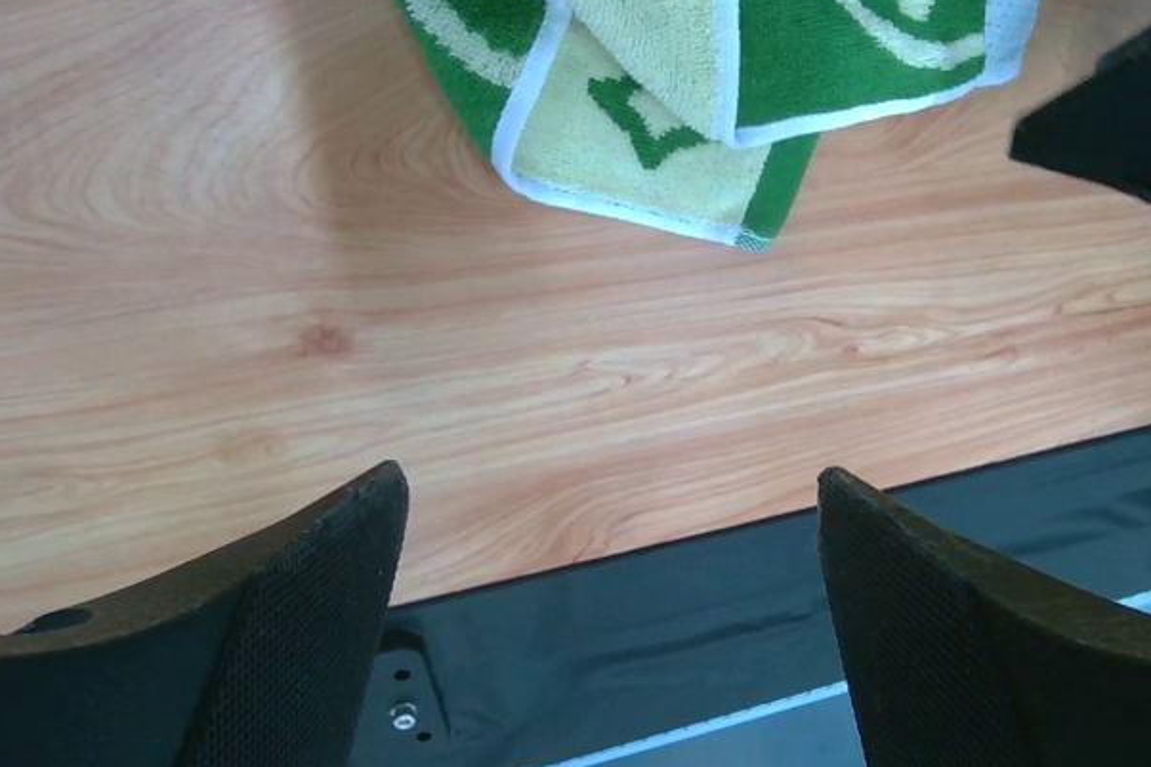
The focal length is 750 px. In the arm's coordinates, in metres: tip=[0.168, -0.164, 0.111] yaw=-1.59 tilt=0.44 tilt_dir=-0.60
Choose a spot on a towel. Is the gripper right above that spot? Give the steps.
Towel: pixel (651, 71)
Spot straight below the gripper: (531, 293)
Gap right in the picture ≈ 0.033 m
Gap up in the picture ≈ 0.068 m
Picture right, in the arm's axes = (cos(yaw), sin(yaw)) = (cos(-1.59), sin(-1.59)) = (-0.019, -1.000)
Picture up, in the arm's axes = (-sin(yaw), cos(yaw)) = (1.000, -0.019)
Move = gap right × picture right + gap up × picture up = 0.033 × (-0.019, -1.000) + 0.068 × (1.000, -0.019) = (0.067, -0.034) m
Goal = tip + move = (0.168, -0.164) + (0.067, -0.034) = (0.235, -0.198) m
Distance to move = √(0.067² + (-0.034)²) = 0.075 m
Lined up (within 0.02 m)? 0.075 ≥ 0.02, so no
